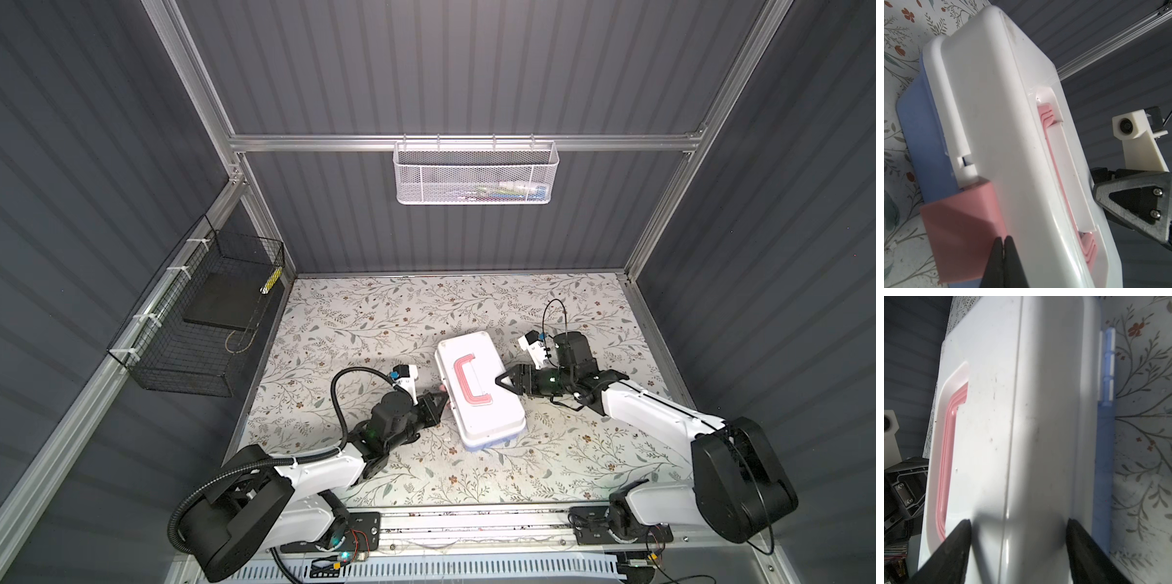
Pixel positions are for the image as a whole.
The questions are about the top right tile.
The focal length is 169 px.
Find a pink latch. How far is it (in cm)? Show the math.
Position in the image: (960, 216)
Opposite edges: (930, 245), (1004, 223)
Size in pixels = sqrt((1004 - 930)**2 + (245 - 223)**2) = 77 px
True size ~ 4.6 cm
Distance from the camera = focal length * true size / size in pixels = 169 * 4.6 / 77 = 10.1 cm
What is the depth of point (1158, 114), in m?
0.21
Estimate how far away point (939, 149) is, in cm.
13.5
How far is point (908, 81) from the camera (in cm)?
18.7
